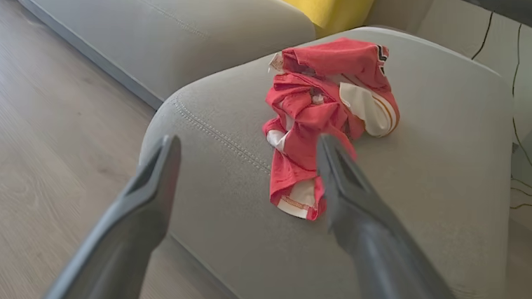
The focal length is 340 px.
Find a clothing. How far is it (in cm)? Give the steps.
Location: (329, 98)
Edges: (265, 135), (398, 122)
Size in pixels = sqrt((398 - 265)^2 + (135 - 122)^2) = 134 px
Actual size ≈ 19.6 cm
Depth = focal length * actual size / size in pixels = 340 * 19.6 / 134 = 49.7 cm
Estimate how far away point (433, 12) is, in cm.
145.2
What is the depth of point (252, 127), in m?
0.506
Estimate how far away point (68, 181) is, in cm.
75.6
